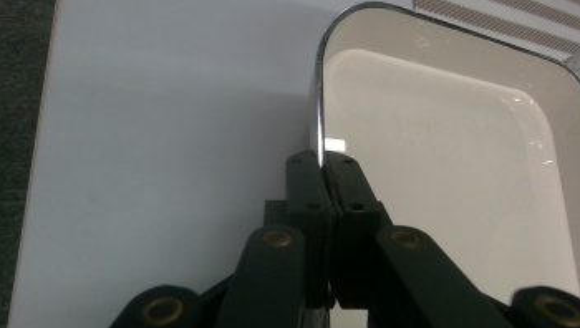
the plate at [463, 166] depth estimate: 18 centimeters
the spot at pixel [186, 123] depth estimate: 14 centimeters
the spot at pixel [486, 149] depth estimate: 19 centimeters
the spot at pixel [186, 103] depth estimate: 14 centimeters
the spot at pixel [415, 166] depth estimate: 17 centimeters
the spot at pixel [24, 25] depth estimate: 72 centimeters
